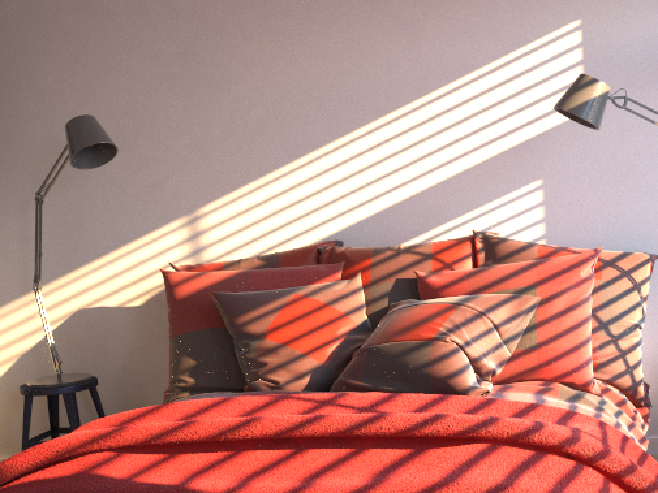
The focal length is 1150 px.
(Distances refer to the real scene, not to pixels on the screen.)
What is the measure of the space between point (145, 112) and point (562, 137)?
6.10ft

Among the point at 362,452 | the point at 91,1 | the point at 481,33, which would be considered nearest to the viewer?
the point at 362,452

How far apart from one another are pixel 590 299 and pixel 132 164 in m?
2.22

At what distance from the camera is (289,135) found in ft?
17.0

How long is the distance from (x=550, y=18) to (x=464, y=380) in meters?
1.77

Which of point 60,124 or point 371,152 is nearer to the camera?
point 371,152

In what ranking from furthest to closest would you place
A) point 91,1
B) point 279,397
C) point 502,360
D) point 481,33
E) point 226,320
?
point 91,1, point 481,33, point 226,320, point 502,360, point 279,397

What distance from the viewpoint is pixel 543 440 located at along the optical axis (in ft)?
9.79

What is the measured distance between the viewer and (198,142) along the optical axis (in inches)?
208

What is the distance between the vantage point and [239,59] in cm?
522

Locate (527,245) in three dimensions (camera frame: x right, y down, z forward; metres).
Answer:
(0.81, -0.01, 4.71)

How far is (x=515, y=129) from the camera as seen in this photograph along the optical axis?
493 cm

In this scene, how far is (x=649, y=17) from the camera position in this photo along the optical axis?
4756mm

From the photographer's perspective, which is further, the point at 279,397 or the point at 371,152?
the point at 371,152

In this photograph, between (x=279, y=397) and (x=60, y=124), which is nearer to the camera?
(x=279, y=397)

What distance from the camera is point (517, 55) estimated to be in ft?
16.1

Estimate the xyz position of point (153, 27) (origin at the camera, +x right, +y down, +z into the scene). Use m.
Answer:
(-0.76, -0.95, 5.31)

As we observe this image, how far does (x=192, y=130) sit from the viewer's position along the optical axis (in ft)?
17.4

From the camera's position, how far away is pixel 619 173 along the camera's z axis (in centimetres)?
483

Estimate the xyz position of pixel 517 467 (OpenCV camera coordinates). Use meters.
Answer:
(0.49, 0.57, 2.93)

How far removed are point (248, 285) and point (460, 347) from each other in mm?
1070

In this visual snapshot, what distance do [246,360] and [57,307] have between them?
1.50 m

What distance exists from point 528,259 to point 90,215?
2067mm
